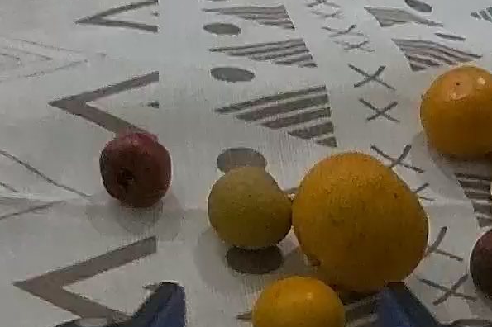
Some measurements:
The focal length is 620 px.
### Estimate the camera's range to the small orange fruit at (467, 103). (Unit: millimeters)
Around 239 millimeters.

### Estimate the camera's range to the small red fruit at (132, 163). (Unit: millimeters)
Around 196 millimeters.

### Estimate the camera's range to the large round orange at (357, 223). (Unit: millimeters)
Around 172 millimeters.

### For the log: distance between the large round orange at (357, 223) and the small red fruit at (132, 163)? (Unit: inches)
The distance is about 3.0 inches.

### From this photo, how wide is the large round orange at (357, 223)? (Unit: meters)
Probably around 0.043 meters.

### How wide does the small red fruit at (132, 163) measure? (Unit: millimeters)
That'd be about 25 millimeters.

